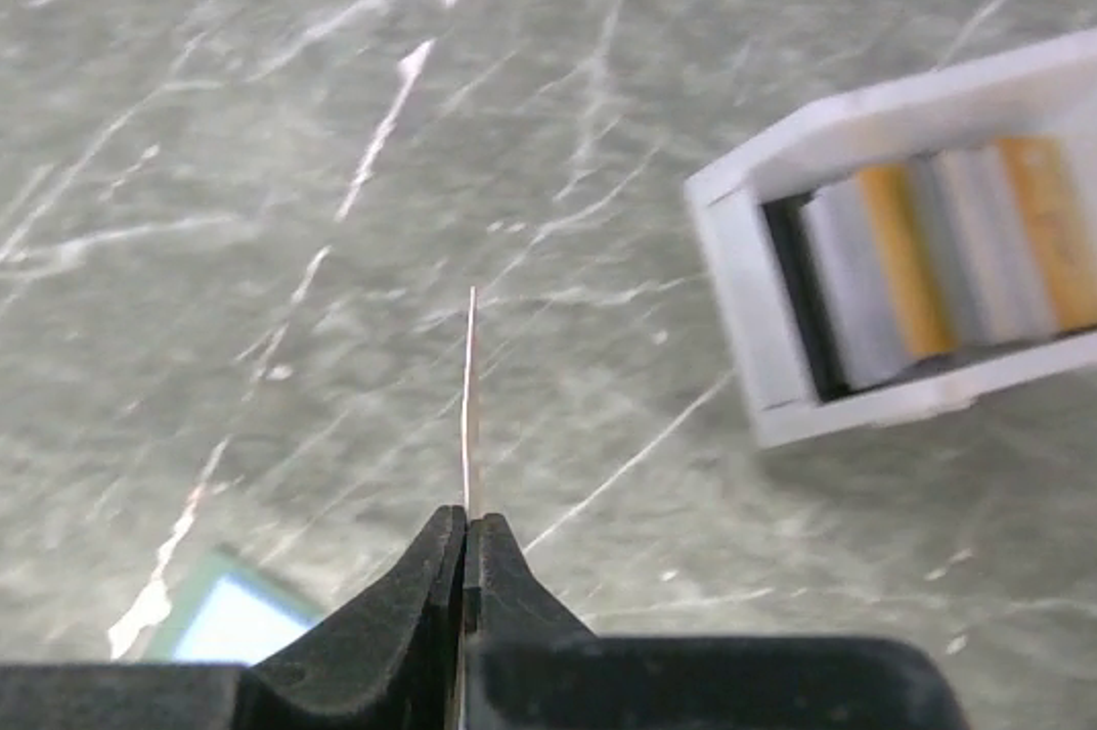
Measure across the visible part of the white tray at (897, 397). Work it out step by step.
Physical size ~ 12.0 cm
Edge pixels: (906, 79), (988, 391)
Size in pixels = sqrt((988 - 906)**2 + (391 - 79)**2) = 323 px
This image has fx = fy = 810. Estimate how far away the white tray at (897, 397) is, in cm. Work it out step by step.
Distance from the camera = focal length * physical size / size in pixels = 810 * 12.0 / 323 = 30.1 cm
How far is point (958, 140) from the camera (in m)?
0.343
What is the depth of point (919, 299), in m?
0.341
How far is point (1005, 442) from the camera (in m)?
0.359
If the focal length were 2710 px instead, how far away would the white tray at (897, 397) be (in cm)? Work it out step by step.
Distance from the camera = focal length * physical size / size in pixels = 2710 * 12.0 / 323 = 100.7 cm
